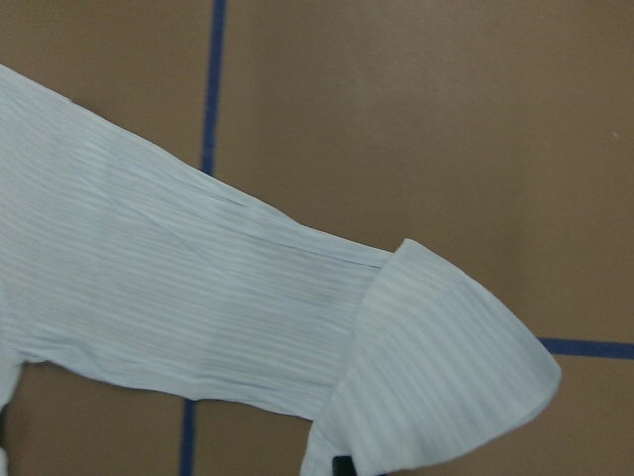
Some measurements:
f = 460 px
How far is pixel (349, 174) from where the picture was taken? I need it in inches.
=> About 12.1 in.
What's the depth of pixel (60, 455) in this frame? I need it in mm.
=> About 308 mm.
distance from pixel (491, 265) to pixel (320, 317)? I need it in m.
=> About 0.115 m.
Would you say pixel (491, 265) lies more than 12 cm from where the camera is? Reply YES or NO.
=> YES.
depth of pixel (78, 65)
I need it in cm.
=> About 33.5 cm.
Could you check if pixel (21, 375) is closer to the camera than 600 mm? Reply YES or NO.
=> YES.
